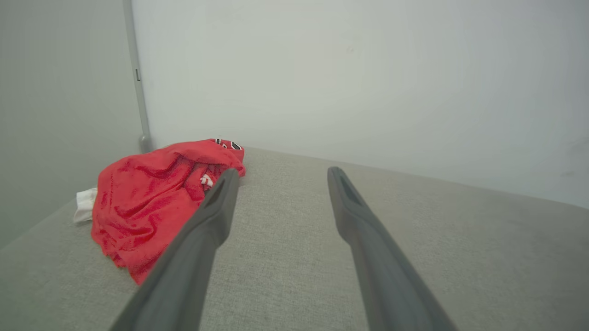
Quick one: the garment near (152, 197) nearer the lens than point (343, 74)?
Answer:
Yep
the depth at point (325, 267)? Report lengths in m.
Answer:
0.251m
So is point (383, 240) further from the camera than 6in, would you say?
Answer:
Nope
